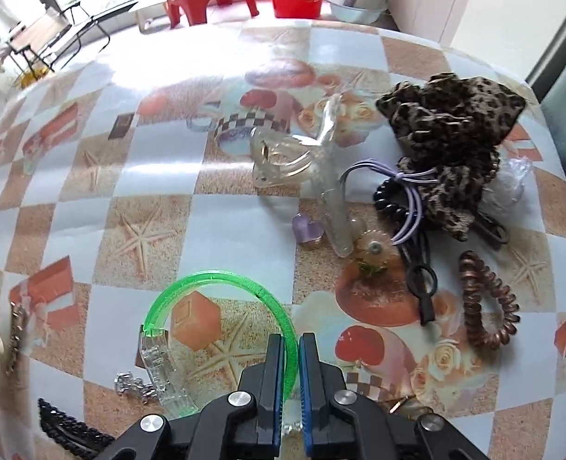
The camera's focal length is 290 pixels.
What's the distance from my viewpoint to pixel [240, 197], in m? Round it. 0.17 meters
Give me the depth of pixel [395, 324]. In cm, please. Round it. 14 centimeters
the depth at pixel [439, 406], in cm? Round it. 12 centimeters
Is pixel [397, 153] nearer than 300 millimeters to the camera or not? yep
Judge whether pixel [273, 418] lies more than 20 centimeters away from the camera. nope
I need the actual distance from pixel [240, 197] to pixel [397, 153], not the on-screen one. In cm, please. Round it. 11 centimeters
